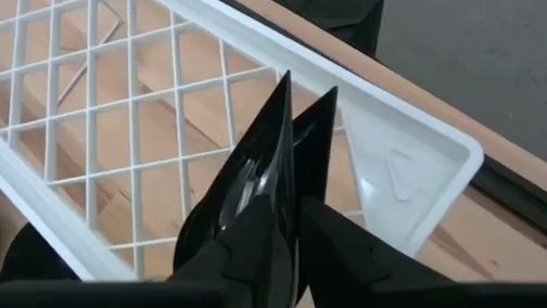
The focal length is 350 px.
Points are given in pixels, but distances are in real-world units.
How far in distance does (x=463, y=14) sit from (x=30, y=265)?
1230 millimetres

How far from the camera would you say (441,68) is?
1068mm

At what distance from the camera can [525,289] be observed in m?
0.037

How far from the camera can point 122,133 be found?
32.7 centimetres

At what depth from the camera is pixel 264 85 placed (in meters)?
0.308

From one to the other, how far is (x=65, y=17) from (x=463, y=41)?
1.109 metres

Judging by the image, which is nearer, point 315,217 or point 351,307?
point 351,307

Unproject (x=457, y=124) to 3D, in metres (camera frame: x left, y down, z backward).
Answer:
(-0.134, -0.022, -0.264)

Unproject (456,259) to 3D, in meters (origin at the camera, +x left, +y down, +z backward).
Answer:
(-0.127, 0.074, -0.253)

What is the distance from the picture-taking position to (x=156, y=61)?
33.6 cm

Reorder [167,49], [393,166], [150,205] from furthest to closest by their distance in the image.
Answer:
[167,49], [150,205], [393,166]

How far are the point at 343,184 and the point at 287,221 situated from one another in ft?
0.579

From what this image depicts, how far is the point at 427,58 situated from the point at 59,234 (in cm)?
113.2

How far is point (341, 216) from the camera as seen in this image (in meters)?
0.090

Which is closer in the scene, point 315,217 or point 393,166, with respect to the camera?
point 315,217

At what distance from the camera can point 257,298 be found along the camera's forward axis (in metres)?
0.063

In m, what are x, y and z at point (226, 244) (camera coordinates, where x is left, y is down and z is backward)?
(0.010, 0.019, -0.072)

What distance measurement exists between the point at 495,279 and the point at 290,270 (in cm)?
20.7

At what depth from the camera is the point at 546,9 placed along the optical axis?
104.1 centimetres

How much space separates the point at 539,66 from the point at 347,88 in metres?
1.147

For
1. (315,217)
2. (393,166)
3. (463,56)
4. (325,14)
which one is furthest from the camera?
(463,56)

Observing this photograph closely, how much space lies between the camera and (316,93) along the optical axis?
0.149m

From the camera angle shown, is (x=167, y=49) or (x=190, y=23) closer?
(x=190, y=23)
